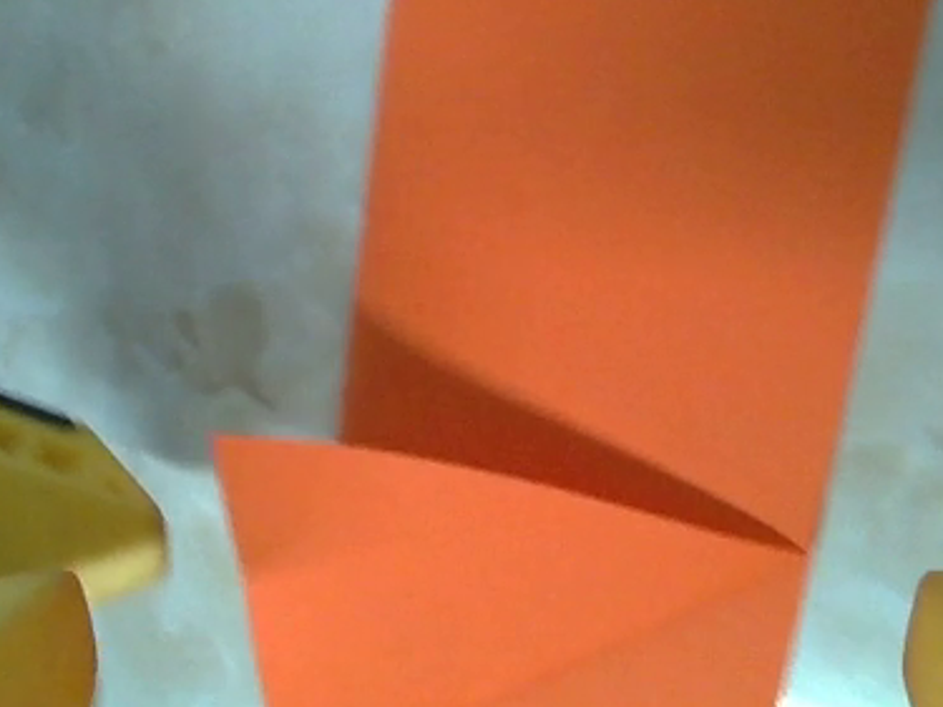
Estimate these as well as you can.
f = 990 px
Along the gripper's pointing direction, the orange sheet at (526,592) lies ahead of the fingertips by 2 inches.
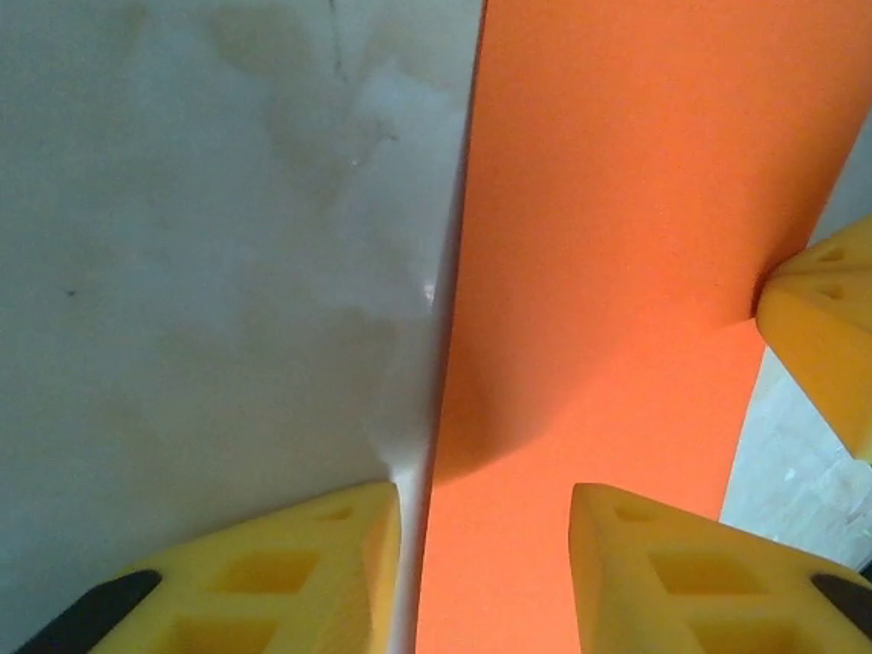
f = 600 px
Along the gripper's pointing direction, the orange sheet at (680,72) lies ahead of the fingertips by 1 inch.
